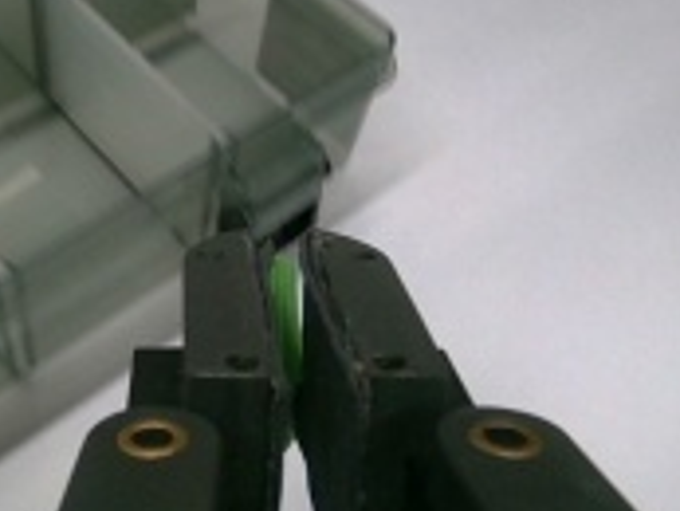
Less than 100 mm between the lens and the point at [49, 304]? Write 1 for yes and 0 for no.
0
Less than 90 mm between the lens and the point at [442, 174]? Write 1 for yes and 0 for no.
0
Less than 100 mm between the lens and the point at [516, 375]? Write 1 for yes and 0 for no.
0
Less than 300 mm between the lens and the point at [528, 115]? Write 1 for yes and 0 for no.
1
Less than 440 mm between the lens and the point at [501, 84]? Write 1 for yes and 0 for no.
1
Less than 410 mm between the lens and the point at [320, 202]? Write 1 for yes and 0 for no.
1
